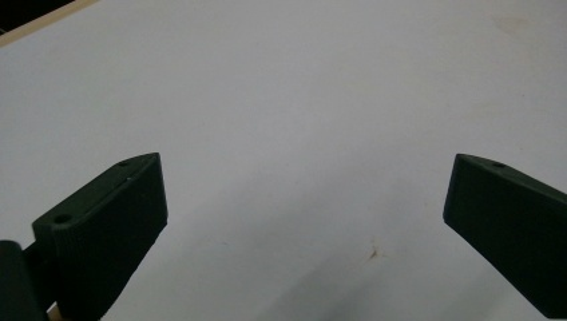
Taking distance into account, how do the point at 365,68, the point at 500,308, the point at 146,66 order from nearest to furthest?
the point at 500,308, the point at 365,68, the point at 146,66

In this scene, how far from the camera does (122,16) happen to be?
0.31 metres

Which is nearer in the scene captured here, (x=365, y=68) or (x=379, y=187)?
(x=379, y=187)

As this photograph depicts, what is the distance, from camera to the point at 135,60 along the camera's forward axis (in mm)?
258

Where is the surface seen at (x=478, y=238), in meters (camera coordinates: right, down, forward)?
(0.057, 0.023, 0.084)

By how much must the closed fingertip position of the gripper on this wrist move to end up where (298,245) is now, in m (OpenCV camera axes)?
(-0.002, 0.041, 0.037)

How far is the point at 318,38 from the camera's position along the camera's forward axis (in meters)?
0.24

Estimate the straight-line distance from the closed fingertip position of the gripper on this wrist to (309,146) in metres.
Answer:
0.07

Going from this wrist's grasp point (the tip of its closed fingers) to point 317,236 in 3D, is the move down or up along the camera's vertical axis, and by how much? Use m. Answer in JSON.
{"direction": "down", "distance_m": 0.037}

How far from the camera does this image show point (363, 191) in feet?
0.52

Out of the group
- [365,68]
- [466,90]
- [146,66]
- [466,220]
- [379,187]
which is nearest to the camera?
[466,220]

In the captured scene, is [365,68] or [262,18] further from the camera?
[262,18]

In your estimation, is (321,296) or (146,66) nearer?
(321,296)

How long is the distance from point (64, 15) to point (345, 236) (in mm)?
390

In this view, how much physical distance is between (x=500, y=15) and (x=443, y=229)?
0.18 m

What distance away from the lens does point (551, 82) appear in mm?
179

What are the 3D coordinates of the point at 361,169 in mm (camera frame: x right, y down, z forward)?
(45, 5, 166)

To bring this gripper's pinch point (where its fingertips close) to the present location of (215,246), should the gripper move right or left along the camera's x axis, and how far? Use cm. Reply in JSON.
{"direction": "left", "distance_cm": 4.6}

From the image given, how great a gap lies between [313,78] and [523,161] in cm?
13.6

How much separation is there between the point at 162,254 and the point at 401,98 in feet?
0.57

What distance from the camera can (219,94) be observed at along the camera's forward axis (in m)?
0.22

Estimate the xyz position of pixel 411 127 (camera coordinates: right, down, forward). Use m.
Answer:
(0.078, -0.020, 0.177)

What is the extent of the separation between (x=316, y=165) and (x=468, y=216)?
9.5 cm

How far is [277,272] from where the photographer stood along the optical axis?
143 millimetres

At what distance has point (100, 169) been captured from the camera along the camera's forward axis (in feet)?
0.64

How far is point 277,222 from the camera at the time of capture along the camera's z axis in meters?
0.16

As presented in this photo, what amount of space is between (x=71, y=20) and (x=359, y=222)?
37.1cm
